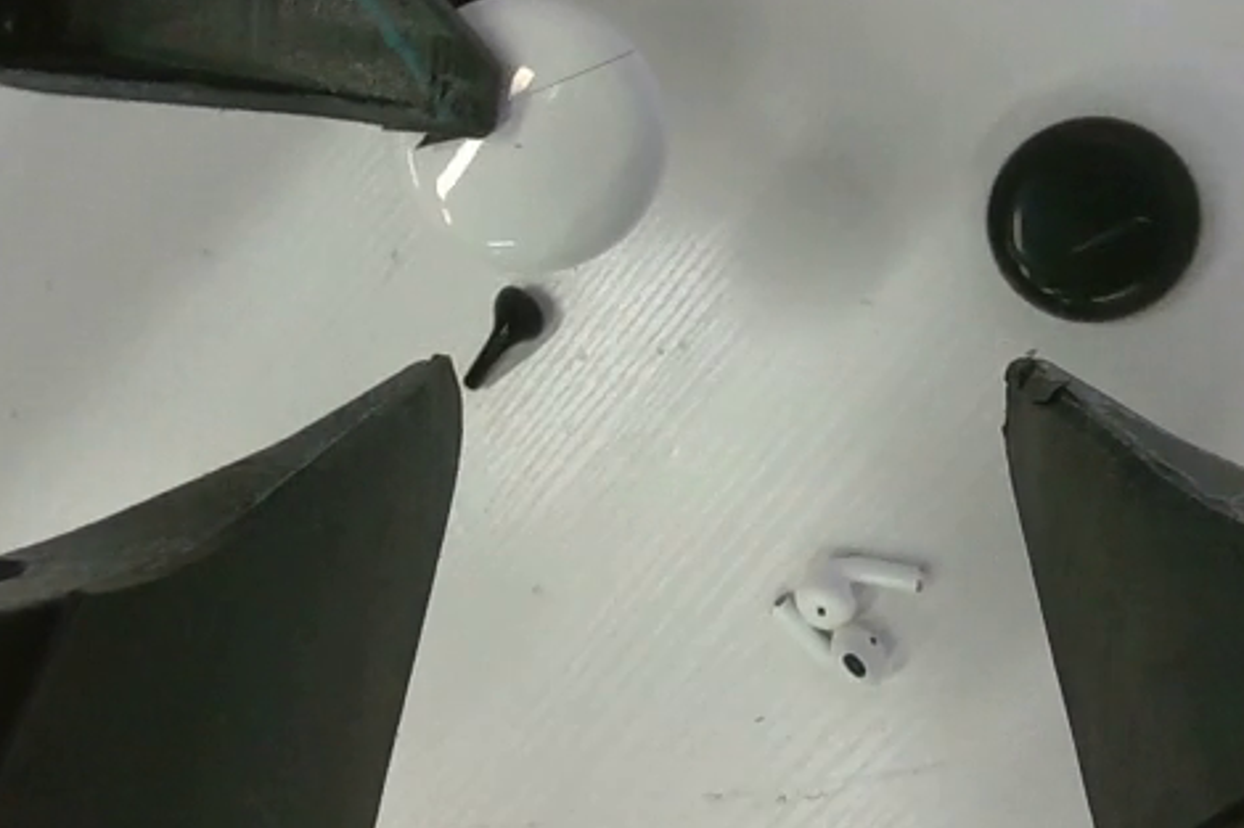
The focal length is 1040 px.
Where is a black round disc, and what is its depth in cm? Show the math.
Location: (1094, 220)
Endpoints: (999, 266), (1189, 172)
Apparent size = sqrt((1189 - 999)^2 + (266 - 172)^2) = 212 px
Actual size: about 4.8 cm
Distance from the camera = focal length * actual size / apparent size = 1040 * 4.8 / 212 = 23.5 cm
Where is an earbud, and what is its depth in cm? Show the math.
Location: (829, 604)
Endpoints: (800, 610), (899, 564)
Apparent size = sqrt((899 - 800)^2 + (610 - 564)^2) = 109 px
Actual size: about 2.8 cm
Distance from the camera = focal length * actual size / apparent size = 1040 * 2.8 / 109 = 26.7 cm
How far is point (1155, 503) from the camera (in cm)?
9.6
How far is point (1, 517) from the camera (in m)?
0.338
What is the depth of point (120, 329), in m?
0.329
